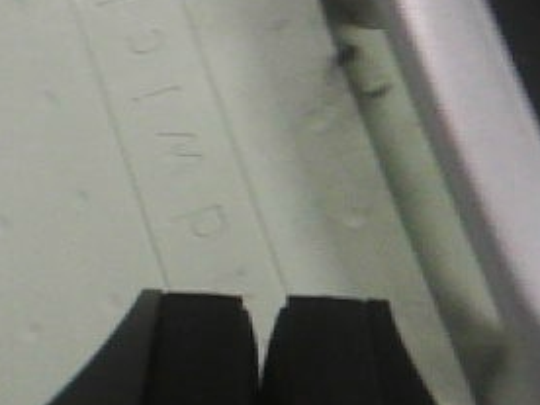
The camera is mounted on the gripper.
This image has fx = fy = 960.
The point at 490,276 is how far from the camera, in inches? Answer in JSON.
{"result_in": 8.6}
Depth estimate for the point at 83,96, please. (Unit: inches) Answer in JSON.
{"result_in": 9.6}
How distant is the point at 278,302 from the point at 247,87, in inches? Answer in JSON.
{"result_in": 2.3}
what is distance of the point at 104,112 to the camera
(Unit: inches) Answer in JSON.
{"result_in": 9.6}
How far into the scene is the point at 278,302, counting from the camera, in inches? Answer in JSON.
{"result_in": 9.6}
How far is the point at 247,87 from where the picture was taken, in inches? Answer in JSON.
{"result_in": 10.1}
